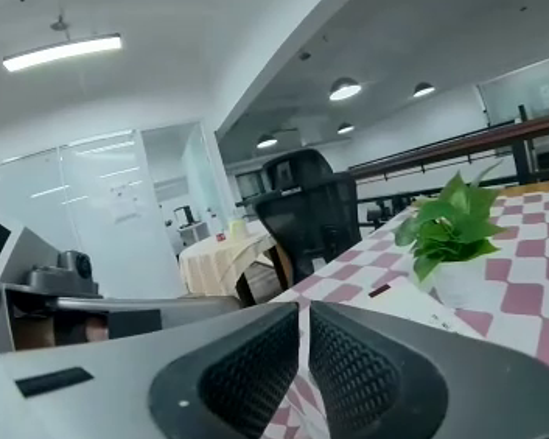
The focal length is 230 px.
Operator: Work out how far pixel (311, 158) is from the camera's viewpoint.
Robot: Looks like 0.99 m.
Operator: Please identify which of pixel (151, 131) and pixel (296, 24) is nearest the camera.
Robot: Pixel (296, 24) is closer to the camera.
Operator: Estimate depth: pixel (235, 27).
Robot: Around 2.14 m.
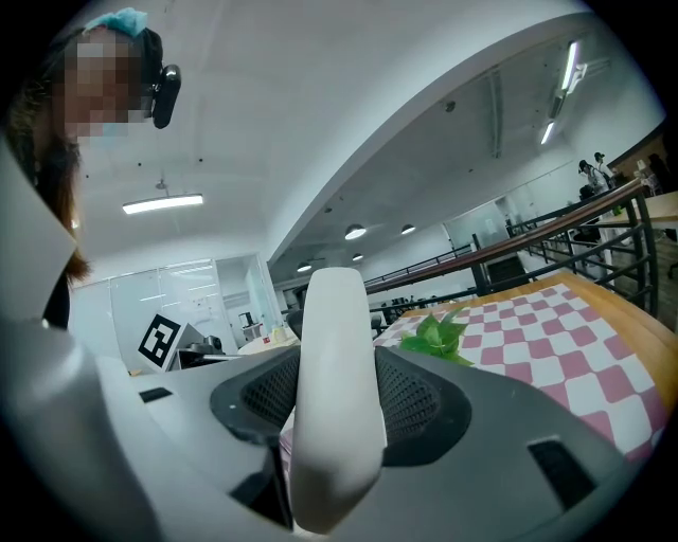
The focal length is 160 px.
Operator: Work out how far pixel (331, 384) is from the camera's viewpoint.
Robot: Looks like 0.08 m.
Operator: Please identify which of pixel (460, 251) and pixel (429, 158) is nearest the camera.
Robot: Pixel (429, 158) is closer to the camera.
Operator: Estimate depth: pixel (215, 181).
Robot: Around 2.33 m.
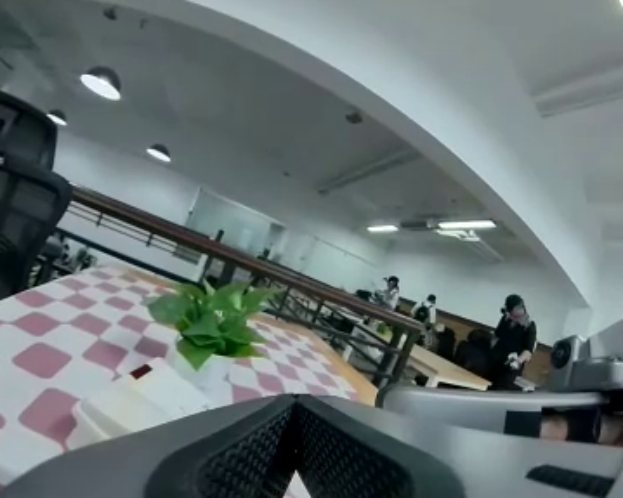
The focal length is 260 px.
Operator: Work out how far pixel (497, 186) is from the camera's viewpoint.
Robot: Looks like 1.79 m.
Operator: Please identify which of pixel (380, 77) and pixel (415, 255) is nearest the camera.
Robot: Pixel (380, 77) is closer to the camera.
Operator: Estimate depth: pixel (184, 193).
Robot: Around 5.37 m.
